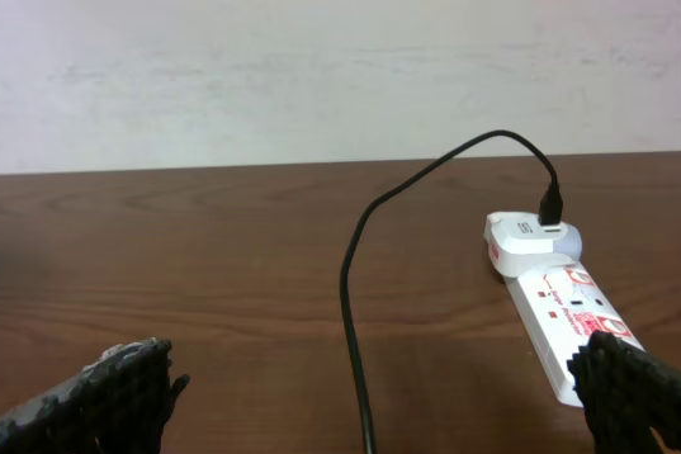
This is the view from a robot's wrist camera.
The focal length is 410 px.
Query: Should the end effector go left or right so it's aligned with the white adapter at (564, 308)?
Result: right
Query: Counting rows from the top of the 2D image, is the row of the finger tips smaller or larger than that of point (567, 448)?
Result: smaller
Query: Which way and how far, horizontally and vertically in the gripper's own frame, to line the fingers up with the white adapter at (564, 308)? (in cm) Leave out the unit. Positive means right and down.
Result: [14.4, 10.7]
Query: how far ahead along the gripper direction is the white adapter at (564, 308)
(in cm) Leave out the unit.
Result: 17.5
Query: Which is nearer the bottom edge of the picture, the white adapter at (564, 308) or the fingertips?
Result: the fingertips
